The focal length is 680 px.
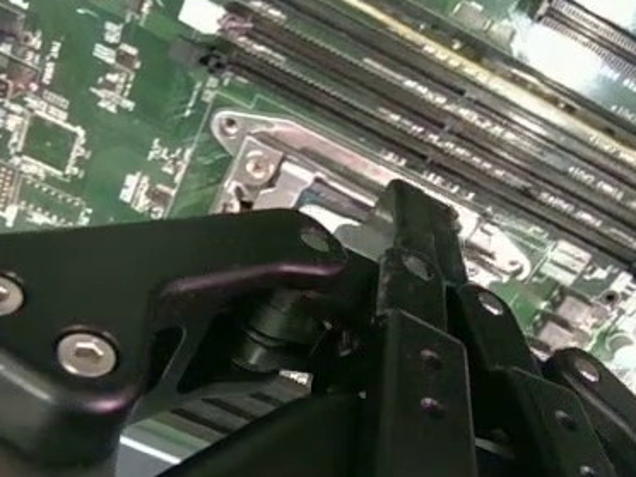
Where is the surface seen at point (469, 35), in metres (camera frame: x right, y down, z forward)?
(0.040, -0.053, 0.177)

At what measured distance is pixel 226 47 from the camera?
0.18 meters

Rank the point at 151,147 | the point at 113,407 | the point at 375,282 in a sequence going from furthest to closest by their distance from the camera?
the point at 151,147, the point at 375,282, the point at 113,407

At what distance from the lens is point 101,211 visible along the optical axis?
21.3 centimetres

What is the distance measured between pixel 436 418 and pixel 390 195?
0.248 ft

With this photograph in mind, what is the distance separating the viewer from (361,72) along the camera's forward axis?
0.599ft

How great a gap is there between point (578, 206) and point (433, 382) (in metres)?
0.12

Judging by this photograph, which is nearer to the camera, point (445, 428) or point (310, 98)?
point (445, 428)

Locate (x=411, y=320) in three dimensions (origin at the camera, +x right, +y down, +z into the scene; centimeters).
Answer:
(1.4, 1.2, 10.0)

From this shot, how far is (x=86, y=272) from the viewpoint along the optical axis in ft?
0.28

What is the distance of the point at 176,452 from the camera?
24.8 centimetres

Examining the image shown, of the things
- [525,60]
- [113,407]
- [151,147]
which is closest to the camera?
[113,407]

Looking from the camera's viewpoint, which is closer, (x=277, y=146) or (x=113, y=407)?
(x=113, y=407)

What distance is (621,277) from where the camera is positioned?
202 mm

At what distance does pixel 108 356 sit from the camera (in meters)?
0.07

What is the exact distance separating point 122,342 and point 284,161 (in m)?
0.12

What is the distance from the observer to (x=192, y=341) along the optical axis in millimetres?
99

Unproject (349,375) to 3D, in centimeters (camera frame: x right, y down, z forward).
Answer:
(0.5, 2.1, 10.2)

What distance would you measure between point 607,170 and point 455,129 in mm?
45

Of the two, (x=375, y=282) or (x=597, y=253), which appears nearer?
(x=375, y=282)

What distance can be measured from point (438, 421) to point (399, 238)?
0.06 meters

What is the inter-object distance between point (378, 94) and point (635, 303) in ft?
0.34

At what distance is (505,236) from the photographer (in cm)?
20.0
